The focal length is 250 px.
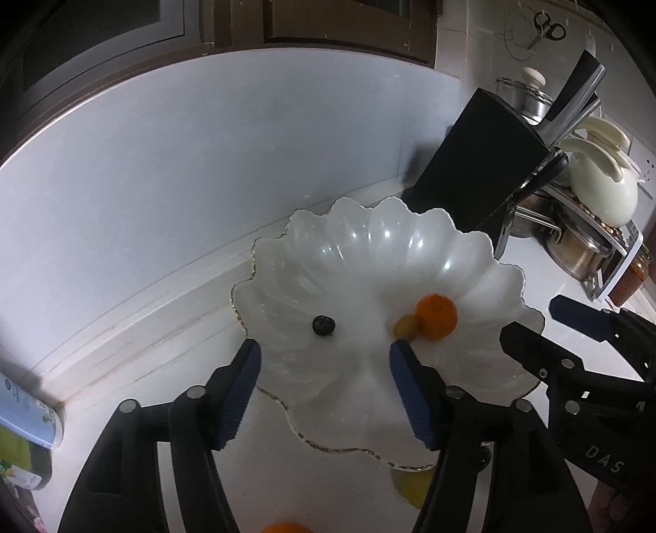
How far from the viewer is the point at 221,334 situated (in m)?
0.25

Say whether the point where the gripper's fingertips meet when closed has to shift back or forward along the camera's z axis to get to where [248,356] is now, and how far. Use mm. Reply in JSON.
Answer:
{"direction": "back", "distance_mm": 36}

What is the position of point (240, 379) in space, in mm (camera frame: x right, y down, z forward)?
(-30, 37, 82)

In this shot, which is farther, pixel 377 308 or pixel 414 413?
pixel 377 308

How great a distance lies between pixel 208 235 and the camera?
0.746 feet

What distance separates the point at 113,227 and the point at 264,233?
16.2 centimetres

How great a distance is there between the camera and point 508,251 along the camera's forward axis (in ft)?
1.13

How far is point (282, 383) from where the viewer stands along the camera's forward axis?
16.7 cm

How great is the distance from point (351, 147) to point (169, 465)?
1.280 ft

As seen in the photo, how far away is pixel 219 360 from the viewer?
0.741 ft

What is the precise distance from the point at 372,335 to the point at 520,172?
241mm

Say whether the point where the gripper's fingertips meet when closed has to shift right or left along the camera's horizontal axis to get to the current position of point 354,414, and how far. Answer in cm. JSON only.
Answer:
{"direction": "right", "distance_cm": 2.3}

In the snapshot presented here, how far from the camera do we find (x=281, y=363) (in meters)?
0.19

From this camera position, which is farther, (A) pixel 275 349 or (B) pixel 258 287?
(B) pixel 258 287

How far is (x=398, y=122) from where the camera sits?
294 millimetres

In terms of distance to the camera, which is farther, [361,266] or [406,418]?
[361,266]

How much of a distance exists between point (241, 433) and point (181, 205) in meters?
0.20

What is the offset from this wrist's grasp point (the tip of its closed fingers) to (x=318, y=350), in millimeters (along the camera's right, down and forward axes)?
(-6, 31, 93)

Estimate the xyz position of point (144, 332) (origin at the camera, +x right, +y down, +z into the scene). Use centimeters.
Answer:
(-19.3, 5.8, 21.4)

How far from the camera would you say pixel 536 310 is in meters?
0.18

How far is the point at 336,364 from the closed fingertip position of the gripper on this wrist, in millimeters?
97

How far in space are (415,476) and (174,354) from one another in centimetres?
25.2

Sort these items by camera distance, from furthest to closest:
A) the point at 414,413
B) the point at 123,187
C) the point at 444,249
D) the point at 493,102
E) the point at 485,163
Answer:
1. the point at 444,249
2. the point at 485,163
3. the point at 493,102
4. the point at 123,187
5. the point at 414,413

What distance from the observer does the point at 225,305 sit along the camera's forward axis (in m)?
0.27

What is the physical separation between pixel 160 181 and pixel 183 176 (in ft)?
0.07

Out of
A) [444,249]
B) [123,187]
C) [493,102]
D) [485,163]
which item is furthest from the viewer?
[444,249]

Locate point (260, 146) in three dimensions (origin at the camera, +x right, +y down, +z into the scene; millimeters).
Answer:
(-60, -122, 206)
